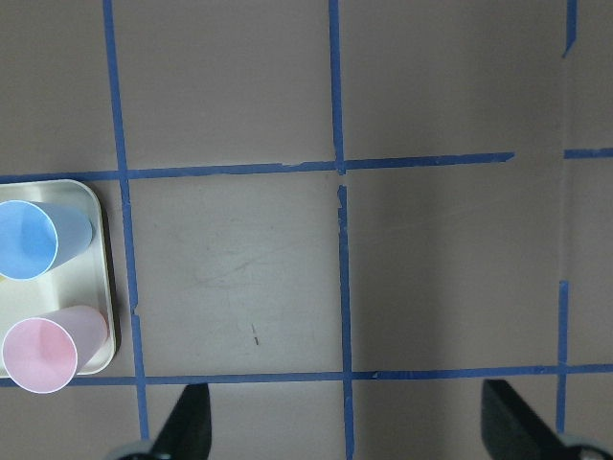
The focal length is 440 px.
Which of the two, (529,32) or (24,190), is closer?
(529,32)

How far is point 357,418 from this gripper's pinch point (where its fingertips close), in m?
0.389

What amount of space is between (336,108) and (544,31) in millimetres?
227

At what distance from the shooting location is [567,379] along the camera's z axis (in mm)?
500

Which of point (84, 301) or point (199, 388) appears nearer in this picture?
point (199, 388)

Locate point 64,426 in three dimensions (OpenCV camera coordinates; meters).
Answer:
(-0.292, 0.233, 0.528)

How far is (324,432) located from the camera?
0.517 meters

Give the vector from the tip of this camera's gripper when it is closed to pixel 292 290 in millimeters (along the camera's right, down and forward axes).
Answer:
(-31, 9, 338)

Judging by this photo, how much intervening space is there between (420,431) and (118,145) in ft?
1.541

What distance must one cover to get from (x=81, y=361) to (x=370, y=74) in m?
0.413

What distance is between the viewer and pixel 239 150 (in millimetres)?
481

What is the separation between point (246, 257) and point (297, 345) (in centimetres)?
11.6

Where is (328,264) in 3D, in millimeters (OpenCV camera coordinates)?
(21, 36, 493)

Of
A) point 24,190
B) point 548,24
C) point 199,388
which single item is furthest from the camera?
point 24,190

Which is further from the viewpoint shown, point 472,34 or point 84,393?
point 84,393

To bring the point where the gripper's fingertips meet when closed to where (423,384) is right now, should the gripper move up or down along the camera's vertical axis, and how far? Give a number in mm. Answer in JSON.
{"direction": "down", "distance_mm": 117}

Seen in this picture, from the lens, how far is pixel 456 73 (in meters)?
0.464

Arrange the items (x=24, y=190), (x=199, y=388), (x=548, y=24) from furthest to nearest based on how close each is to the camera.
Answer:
1. (x=24, y=190)
2. (x=548, y=24)
3. (x=199, y=388)

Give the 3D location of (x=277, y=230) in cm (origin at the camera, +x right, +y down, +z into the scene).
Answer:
(-3.5, -0.1, 49.0)

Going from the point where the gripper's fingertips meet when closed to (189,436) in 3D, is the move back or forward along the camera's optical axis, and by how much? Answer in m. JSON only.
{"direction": "back", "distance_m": 0.039}

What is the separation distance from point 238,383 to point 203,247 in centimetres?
16.3

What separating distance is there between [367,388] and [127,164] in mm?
367

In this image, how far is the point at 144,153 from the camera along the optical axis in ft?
1.592

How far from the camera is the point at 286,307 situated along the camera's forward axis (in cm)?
50.0

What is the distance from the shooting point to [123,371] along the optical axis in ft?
1.694

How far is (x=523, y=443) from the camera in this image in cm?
11.6

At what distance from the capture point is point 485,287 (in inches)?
19.29
